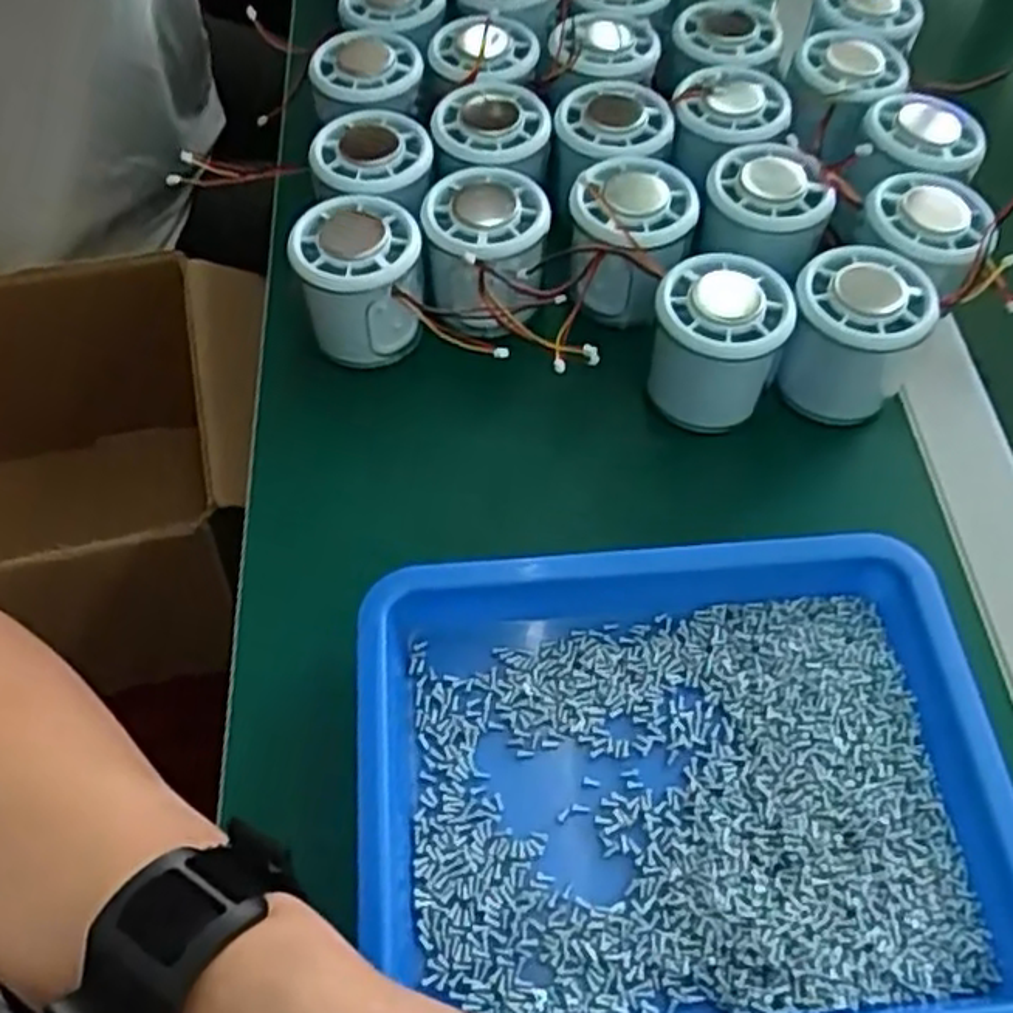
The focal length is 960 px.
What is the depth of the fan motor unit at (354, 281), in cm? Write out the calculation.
Edge pixels: (354, 196), (354, 368)
True span ≈ 7.9 cm
Span in pixels = 368 - 196 = 172 px
Distance from the camera = focal length × true span / span in pixels = 960 × 7.9 / 172 = 44.1 cm
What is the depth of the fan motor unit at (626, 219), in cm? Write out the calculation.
Edge pixels: (634, 156), (634, 326)
True span ≈ 7.9 cm
Span in pixels = 326 - 156 = 170 px
Distance from the camera = focal length × true span / span in pixels = 960 × 7.9 / 170 = 44.6 cm
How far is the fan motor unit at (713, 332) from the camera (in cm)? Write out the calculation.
Edge pixels: (721, 253), (721, 433)
True span ≈ 7.8 cm
Span in pixels = 433 - 253 = 180 px
Distance from the camera = focal length × true span / span in pixels = 960 × 7.8 / 180 = 41.6 cm
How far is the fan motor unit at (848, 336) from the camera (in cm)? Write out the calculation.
Edge pixels: (855, 246), (855, 425)
True span ≈ 8.0 cm
Span in pixels = 425 - 246 = 179 px
Distance from the camera = focal length × true span / span in pixels = 960 × 8.0 / 179 = 42.9 cm
